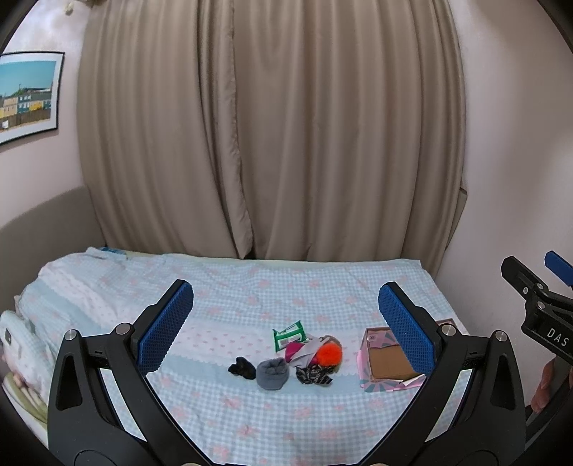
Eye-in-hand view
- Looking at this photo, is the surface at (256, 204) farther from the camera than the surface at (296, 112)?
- yes
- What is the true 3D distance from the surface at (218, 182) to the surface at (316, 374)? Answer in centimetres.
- Looks like 81.5 centimeters.
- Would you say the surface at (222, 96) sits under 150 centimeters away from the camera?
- yes
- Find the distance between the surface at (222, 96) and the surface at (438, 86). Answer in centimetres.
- They're about 95.1 centimeters apart.
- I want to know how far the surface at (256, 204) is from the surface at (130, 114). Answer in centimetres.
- The distance is about 79.3 centimeters.
